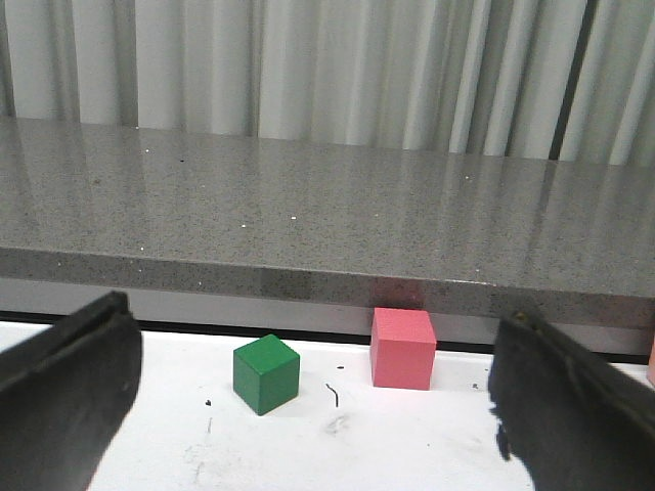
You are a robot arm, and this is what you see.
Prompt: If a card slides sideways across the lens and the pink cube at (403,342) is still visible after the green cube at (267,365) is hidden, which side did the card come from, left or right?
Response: left

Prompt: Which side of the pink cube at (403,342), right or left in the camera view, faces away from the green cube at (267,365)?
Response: right

